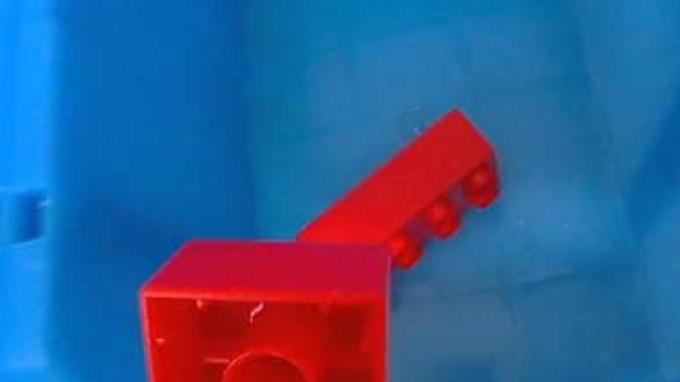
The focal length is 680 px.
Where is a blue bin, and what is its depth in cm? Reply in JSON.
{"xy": [189, 2], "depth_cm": 22.6}
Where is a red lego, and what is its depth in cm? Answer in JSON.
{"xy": [267, 334], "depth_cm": 8.9}
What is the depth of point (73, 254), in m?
0.142
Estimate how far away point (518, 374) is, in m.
0.211
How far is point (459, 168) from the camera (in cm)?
19.9
